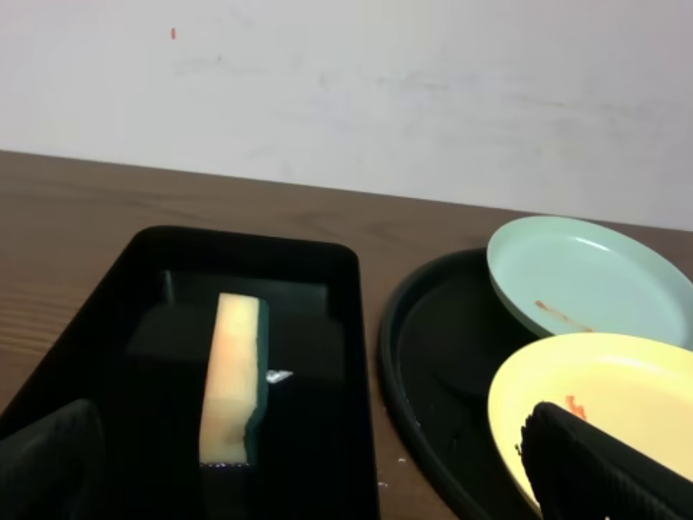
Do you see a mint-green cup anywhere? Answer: no
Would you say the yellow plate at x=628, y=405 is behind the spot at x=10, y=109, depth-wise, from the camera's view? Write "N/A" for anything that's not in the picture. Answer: no
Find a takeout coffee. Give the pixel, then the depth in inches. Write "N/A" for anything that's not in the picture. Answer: N/A
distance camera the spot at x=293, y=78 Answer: about 20.8 inches
